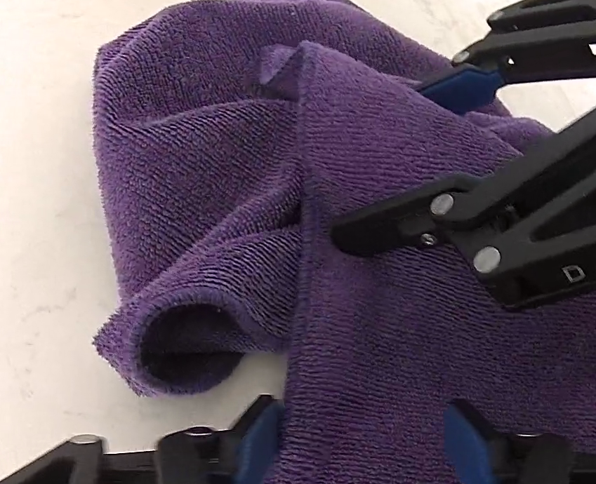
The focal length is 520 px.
Going straight from point (62, 357) to the towel near (227, 156) covers 83 mm.
Along the camera's viewing axis, point (477, 297) is 154 mm out.
The camera's distance to the towel near (227, 156) comes out to 174 mm.
Out of point (435, 118) and point (213, 462), the one further from the camera is point (435, 118).
The range from the camera to point (503, 205) is 119 mm.
Of point (137, 418) and point (446, 10), the more remote from the camera is point (446, 10).
